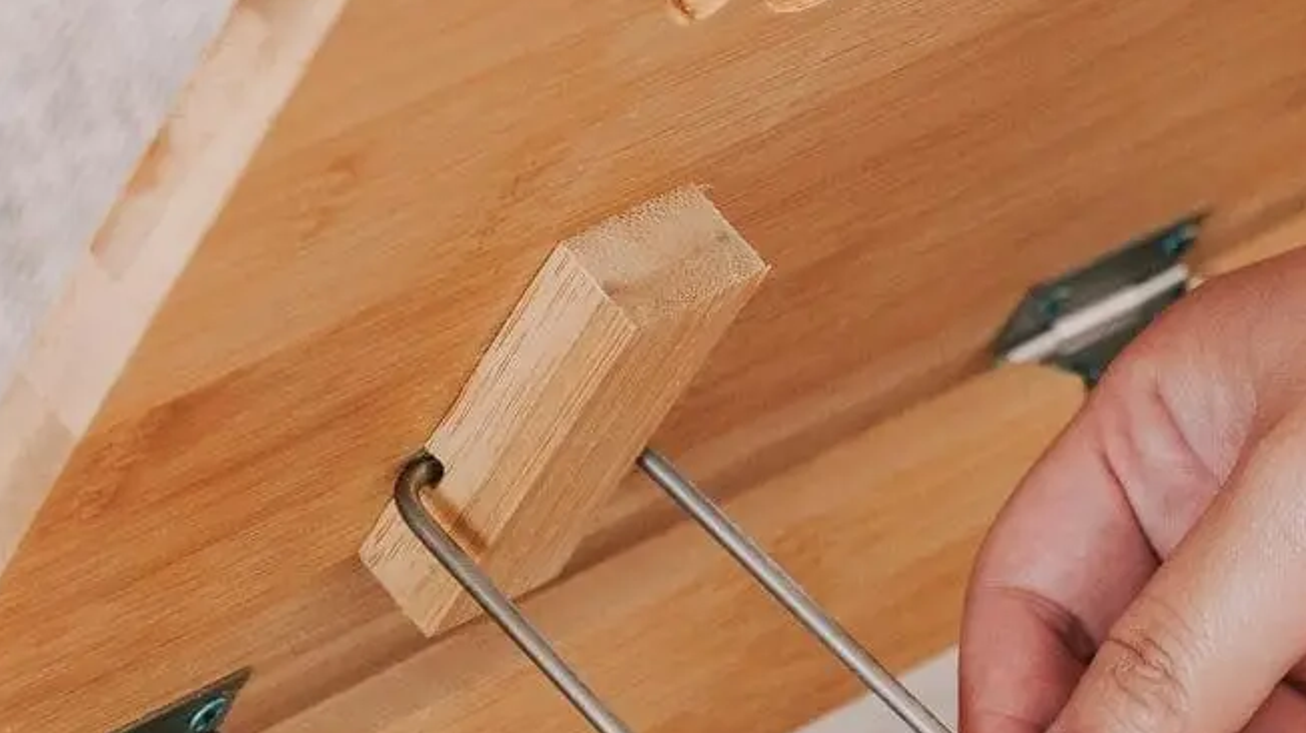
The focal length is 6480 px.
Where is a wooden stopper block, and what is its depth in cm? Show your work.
Location: (569, 397)
Edges: (407, 617), (714, 205)
Size in pixels = sqrt((714 - 407)**2 + (617 - 205)**2) = 514 px
Physical size ~ 5.8 cm
Distance = focal length * physical size / size in pixels = 6480 * 5.8 / 514 = 73.1 cm
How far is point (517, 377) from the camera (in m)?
0.73
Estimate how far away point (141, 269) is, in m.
0.67
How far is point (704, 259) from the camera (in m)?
0.74
